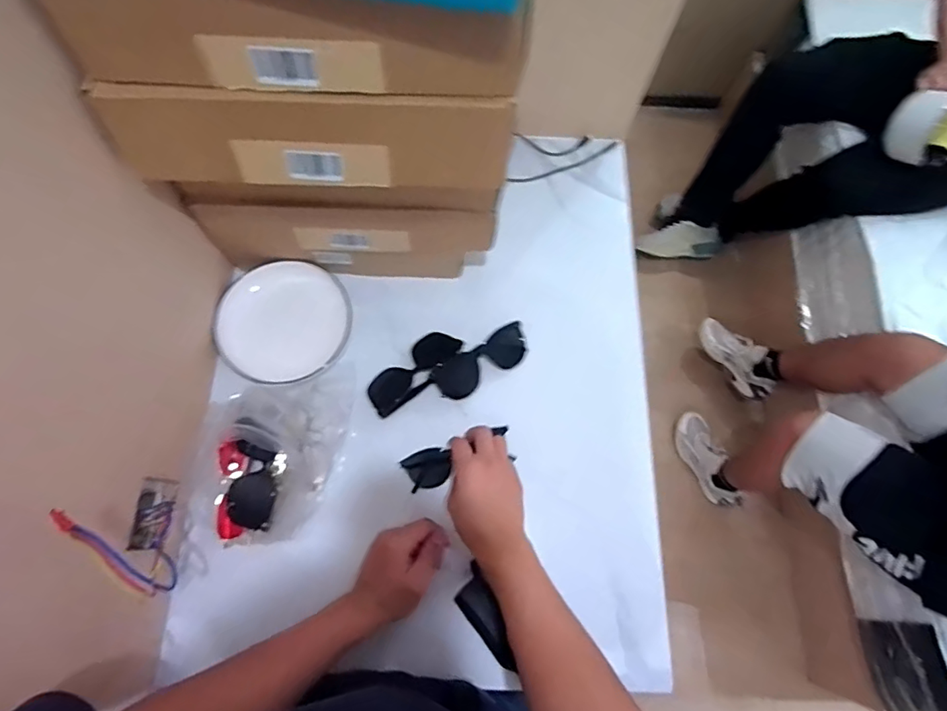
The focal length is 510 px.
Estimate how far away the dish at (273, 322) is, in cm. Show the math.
Edge pixels: (212, 322), (352, 322)
Physical size ≈ 18.6 cm
Apparent size = 352 - 212 = 140 px
Depth = focal length * physical size / apparent size = 510 * 18.6 / 140 = 67.8 cm
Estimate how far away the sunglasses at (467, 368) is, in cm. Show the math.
Edge pixels: (437, 388), (524, 335)
Physical size ≈ 13.7 cm
Apparent size = sqrt((524 - 437)^2 + (388 - 335)^2) = 102 px
Depth = focal length * physical size / apparent size = 510 * 13.7 / 102 = 68.5 cm
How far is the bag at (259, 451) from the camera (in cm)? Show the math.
Edge pixels: (342, 360), (284, 539)
Physical size ≈ 22.6 cm
Apparent size = sqrt((342 - 284)^2 + (539 - 360)^2) = 188 px
Depth = focal length * physical size / apparent size = 510 * 22.6 / 188 = 61.3 cm
